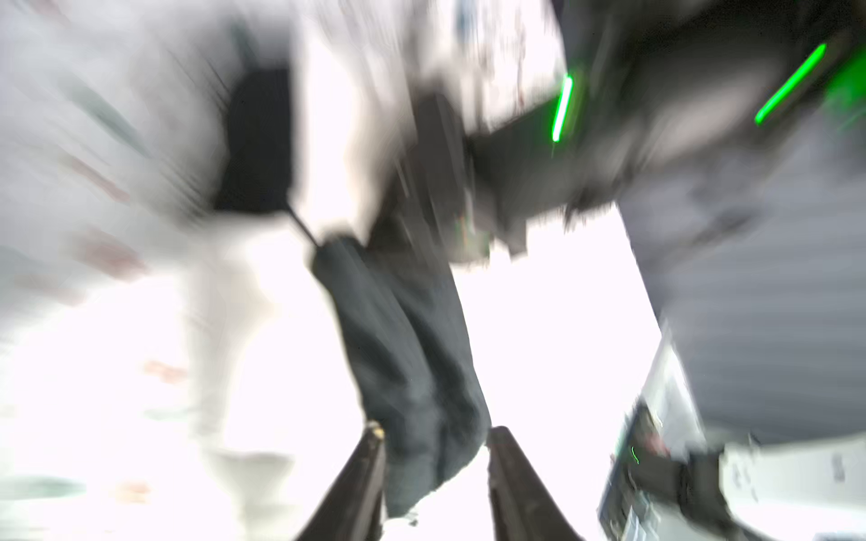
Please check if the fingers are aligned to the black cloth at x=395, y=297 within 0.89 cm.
No
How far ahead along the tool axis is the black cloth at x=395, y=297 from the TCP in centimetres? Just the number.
8.8
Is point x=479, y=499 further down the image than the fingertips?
Yes
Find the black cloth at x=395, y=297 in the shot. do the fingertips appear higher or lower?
Lower
